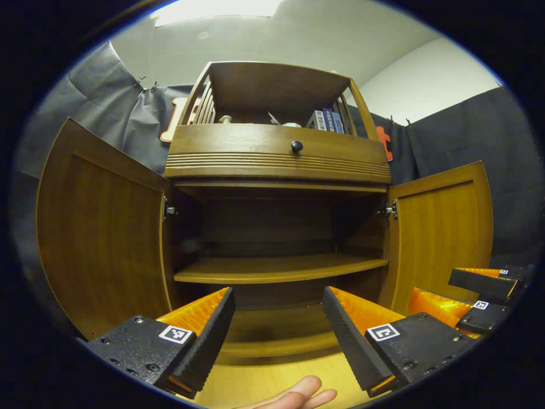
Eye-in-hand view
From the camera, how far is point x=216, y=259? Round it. 55 cm.
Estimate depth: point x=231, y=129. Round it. 37 cm or so.
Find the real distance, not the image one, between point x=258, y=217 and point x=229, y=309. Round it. I get 57 cm.
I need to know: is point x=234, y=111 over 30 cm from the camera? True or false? true
